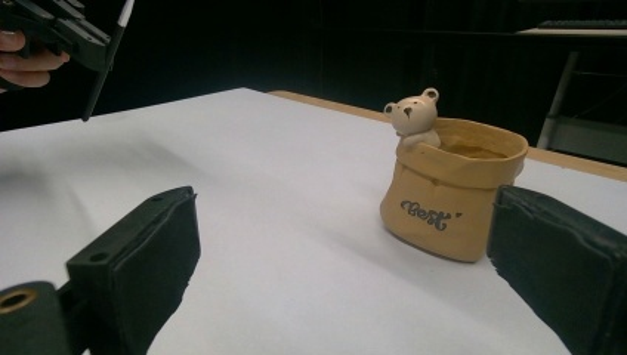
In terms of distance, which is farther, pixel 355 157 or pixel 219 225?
pixel 355 157

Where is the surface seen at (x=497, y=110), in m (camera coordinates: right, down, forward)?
(1.082, -0.393, 1.874)

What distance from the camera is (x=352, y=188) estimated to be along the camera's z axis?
311mm

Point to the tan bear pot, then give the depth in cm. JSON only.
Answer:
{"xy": [451, 190], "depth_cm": 19.5}

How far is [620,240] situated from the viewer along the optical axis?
5.9cm

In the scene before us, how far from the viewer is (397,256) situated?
0.23 m

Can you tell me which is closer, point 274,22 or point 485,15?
point 274,22

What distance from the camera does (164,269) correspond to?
0.233ft

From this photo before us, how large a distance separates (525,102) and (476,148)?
6.212ft

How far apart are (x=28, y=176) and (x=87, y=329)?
394 mm

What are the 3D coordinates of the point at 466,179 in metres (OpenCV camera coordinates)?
(0.090, 0.002, 0.188)

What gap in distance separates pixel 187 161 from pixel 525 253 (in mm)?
360

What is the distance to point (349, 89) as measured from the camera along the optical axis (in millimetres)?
1730

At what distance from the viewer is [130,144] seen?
1.404ft

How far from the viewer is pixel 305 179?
12.98 inches

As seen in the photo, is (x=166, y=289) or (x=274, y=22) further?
(x=274, y=22)

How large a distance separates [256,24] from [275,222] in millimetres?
1316

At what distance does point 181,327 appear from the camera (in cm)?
17.6
